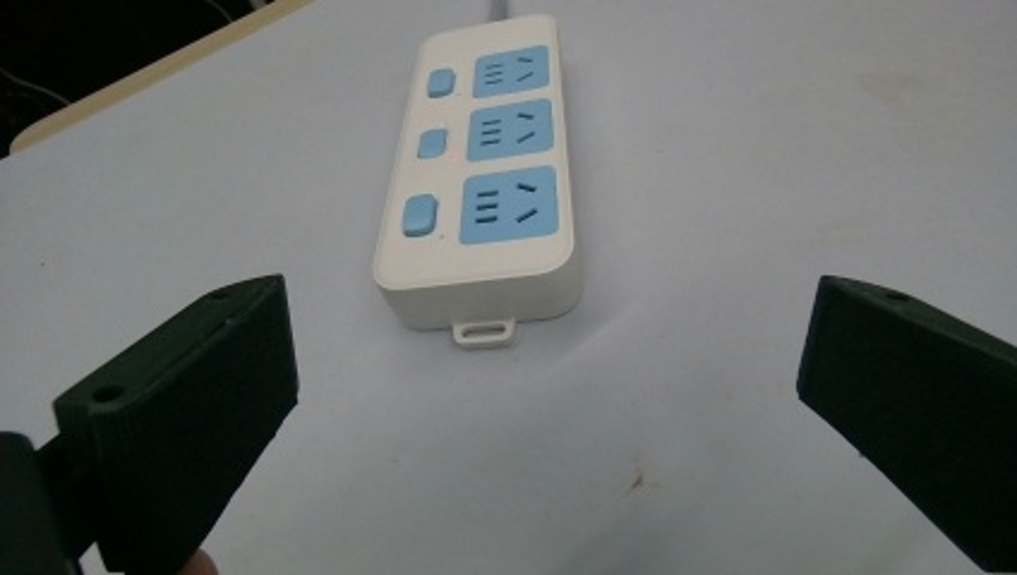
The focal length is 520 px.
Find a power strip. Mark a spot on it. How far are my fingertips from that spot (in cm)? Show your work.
Where the fingertips would meet: at (553, 322), depth ≈ 11.4 cm
Power strip: at (480, 180), depth ≈ 19.4 cm
Forward = object depth - fingertip depth = 19.4 - 11.4 = 8.0 cm
Right of the fingertips ≈ -2.0 cm
Down from the fingertips ≈ -4.7 cm
Total distance = sqrt(forward^2 + right^2 + down^2) = sqrt(8.0^2 + (-2.0)^2 + (-4.7)^2) = 9.5 cm
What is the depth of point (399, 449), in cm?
17.2
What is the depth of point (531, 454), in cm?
16.2
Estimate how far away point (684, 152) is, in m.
0.223
